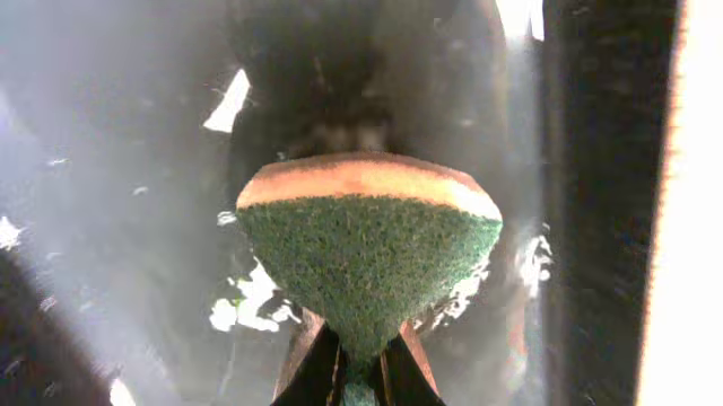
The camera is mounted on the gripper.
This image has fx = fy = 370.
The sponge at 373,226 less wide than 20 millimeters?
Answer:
no
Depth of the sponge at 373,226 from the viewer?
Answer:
72 millimeters
